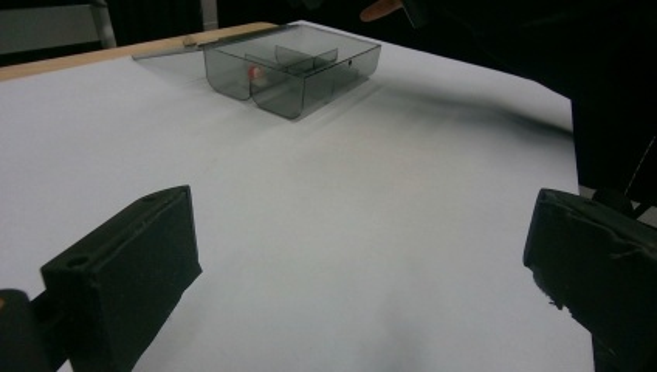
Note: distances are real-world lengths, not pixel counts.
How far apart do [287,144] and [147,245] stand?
0.231 m

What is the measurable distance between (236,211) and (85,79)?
0.265 meters

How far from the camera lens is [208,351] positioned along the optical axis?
0.473ft

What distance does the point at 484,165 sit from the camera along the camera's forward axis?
12.04 inches

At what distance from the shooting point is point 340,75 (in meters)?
0.359

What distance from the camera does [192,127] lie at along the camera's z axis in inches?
11.56

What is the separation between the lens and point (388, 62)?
0.528 meters

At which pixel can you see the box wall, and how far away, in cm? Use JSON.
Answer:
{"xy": [295, 76], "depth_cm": 29.8}

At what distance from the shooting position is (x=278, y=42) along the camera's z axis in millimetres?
432

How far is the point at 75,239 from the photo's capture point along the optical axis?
18.2 cm

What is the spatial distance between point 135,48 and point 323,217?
0.431 meters

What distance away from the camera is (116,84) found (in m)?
0.346

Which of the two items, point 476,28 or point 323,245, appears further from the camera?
point 476,28

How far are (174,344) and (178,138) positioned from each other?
18.0 cm

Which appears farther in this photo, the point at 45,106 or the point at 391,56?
the point at 391,56

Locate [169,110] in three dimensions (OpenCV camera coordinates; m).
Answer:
(-0.149, -0.071, 0.314)

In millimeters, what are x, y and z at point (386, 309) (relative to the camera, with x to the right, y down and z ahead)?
(30, 63, 172)

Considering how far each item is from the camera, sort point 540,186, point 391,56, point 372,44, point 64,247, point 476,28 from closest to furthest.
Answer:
point 64,247
point 540,186
point 476,28
point 372,44
point 391,56
